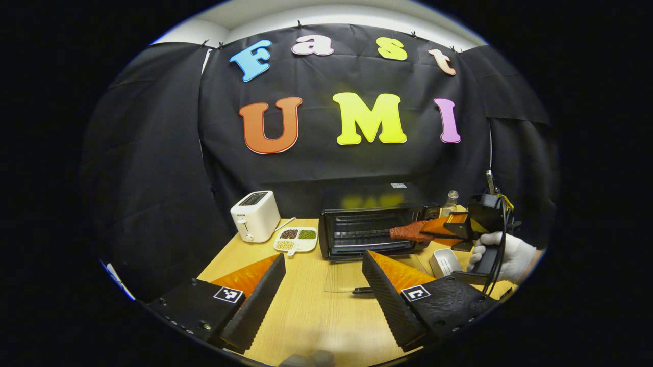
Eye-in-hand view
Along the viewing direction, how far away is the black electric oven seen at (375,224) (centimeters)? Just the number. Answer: 58.3
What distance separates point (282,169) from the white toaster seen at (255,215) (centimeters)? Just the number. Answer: 30.9
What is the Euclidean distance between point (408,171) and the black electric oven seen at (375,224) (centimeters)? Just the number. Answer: 39.1
